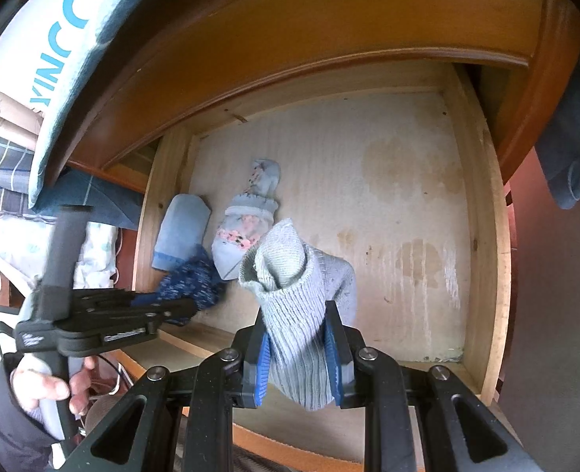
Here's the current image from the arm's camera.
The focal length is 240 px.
Can you tell how far the surface at (199, 359) is from the camera?
[A] 581mm
[B] 99mm
[C] 322mm
[D] 179mm
=> [D] 179mm
The surface at (270, 452) from the surface at (433, 268), distance?
[A] 117mm
[B] 179mm
=> [B] 179mm
So how far away from us is the surface at (270, 452) in this picture?
[A] 143mm
[B] 90mm
[C] 227mm
=> [B] 90mm
In this picture, how far from the camera is the surface at (202, 203)?
[A] 296mm
[B] 154mm
=> [A] 296mm
Depth to the surface at (438, 304), please.
[A] 103mm
[B] 39mm
[C] 168mm
[D] 63mm
=> [C] 168mm
